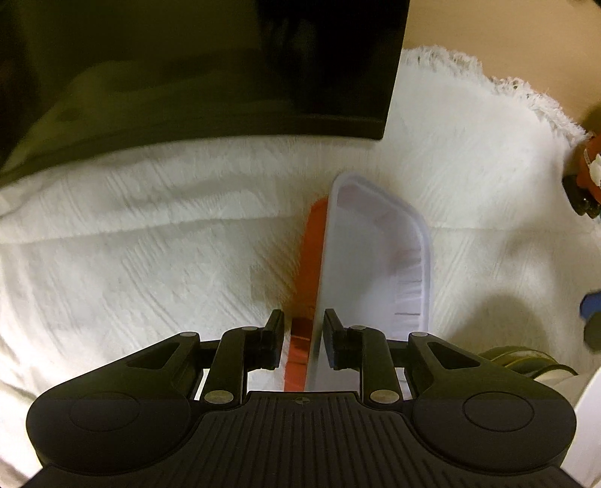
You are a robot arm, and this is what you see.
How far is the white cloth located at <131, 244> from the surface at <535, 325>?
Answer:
14.4 in
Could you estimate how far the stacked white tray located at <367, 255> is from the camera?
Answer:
7.7 in
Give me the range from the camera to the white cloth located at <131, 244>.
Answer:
6.9 in
